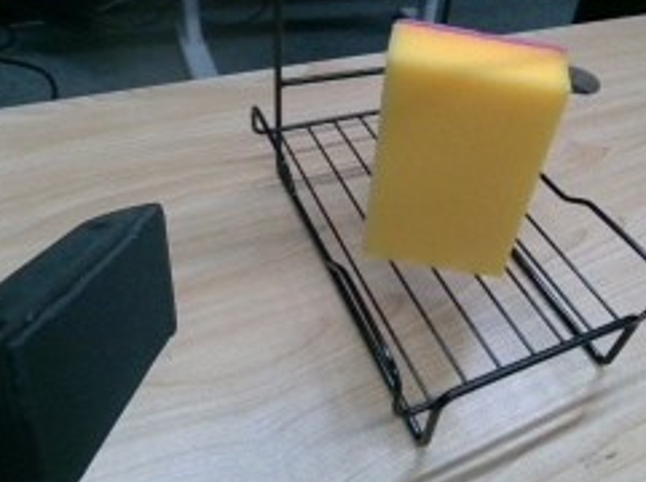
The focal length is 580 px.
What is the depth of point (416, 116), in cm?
22.5
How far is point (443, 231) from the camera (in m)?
0.263
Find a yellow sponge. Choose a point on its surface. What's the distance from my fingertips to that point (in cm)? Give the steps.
Where the fingertips would meet: pixel (427, 234), depth ≈ 11.4 cm
Yellow sponge: pixel (478, 87), depth ≈ 21.5 cm
Forward = object depth − fingertip depth = 21.5 − 11.4 = 10.1 cm
Right of the fingertips ≈ 2.7 cm
Down from the fingertips ≈ -4.8 cm
Straight-line distance = √(forward² + right² + down²) = √(10.1² + 2.7² + (-4.8)²) = 11.5 cm
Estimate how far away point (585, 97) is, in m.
0.490
